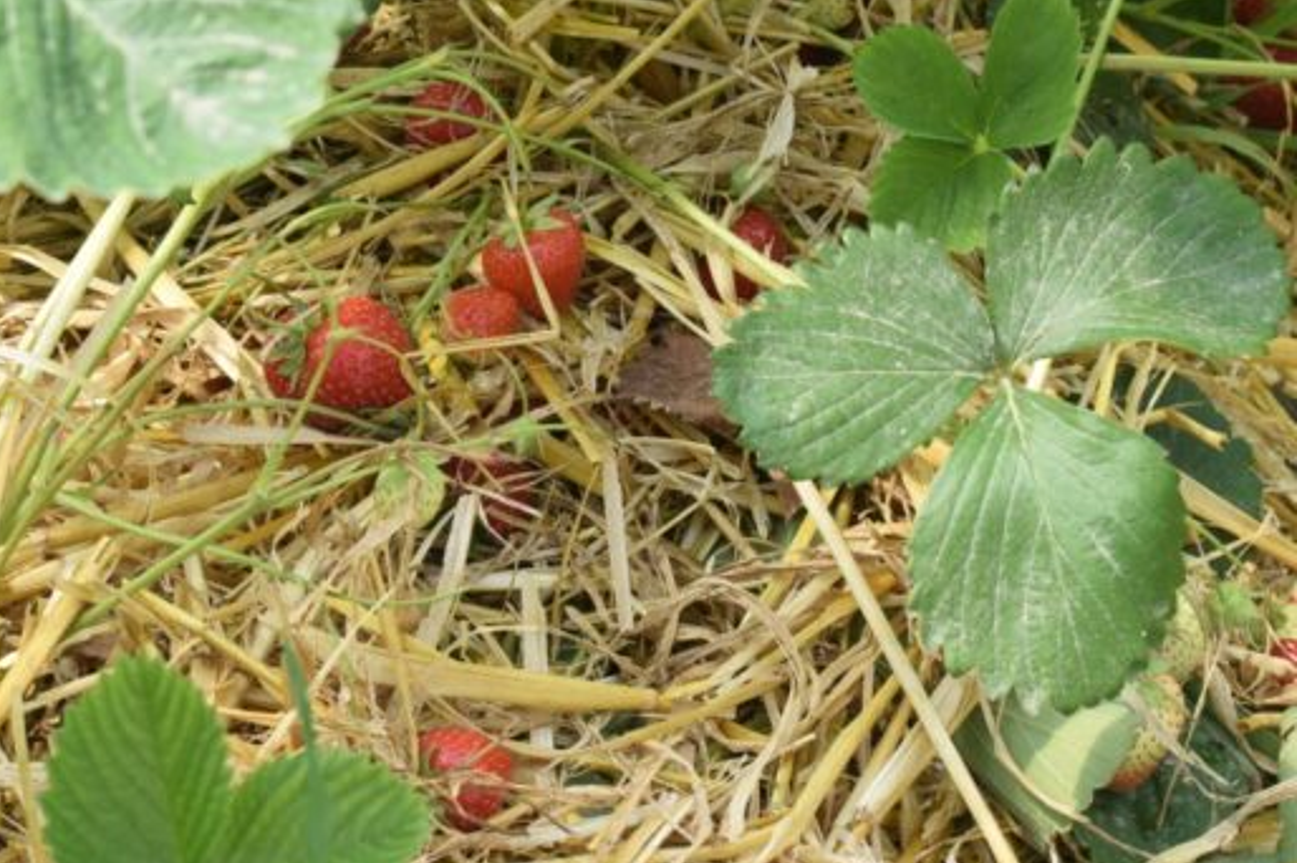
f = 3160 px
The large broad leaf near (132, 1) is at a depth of 21 inches.
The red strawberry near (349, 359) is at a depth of 30 inches.
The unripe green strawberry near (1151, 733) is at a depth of 29 inches.
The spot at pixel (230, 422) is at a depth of 30 inches.
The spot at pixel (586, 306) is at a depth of 32 inches.
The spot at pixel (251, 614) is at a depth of 29 inches.
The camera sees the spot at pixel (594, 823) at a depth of 28 inches.
